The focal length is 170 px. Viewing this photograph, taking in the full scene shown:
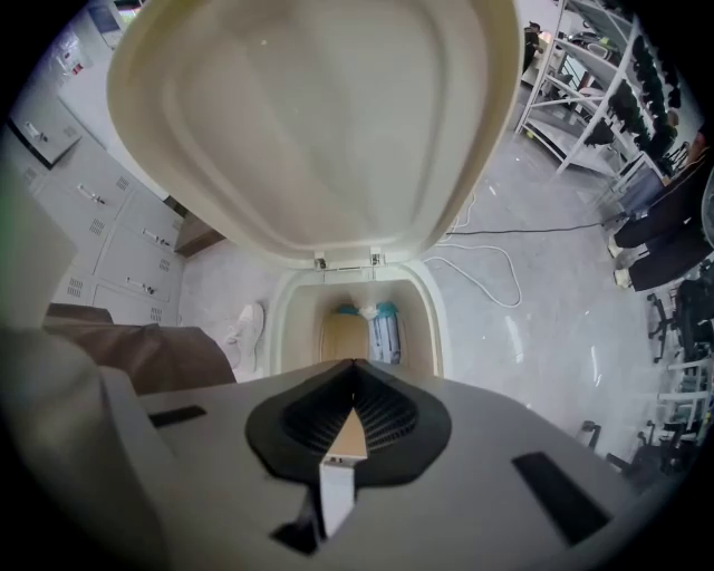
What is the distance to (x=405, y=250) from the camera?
0.185 meters

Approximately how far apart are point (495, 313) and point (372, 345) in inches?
19.06

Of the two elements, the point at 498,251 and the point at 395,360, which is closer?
the point at 395,360

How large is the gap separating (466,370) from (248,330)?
815mm

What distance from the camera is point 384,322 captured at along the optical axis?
0.438 meters

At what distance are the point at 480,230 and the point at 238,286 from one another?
1130mm

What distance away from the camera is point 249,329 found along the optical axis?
0.586m

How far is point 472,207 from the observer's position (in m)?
0.673

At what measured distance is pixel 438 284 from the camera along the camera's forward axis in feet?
1.904

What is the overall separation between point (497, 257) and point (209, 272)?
140.7cm

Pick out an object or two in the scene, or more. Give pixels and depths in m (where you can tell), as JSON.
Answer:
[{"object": "trash bin", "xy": [285, 325], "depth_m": 0.209}, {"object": "cream lid", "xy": [314, 124]}, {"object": "container", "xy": [382, 334], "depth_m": 0.433}]

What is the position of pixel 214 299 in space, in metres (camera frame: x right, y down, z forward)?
(-0.712, 0.100, 0.694)

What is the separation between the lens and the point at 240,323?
1.949 ft

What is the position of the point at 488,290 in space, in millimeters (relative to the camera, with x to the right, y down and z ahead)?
(498, 42, 546)

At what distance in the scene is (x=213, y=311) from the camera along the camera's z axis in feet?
2.204

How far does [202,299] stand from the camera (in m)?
0.703

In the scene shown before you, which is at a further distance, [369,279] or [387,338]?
[387,338]

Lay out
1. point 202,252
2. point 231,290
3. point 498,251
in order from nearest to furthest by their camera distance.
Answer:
point 498,251 < point 231,290 < point 202,252
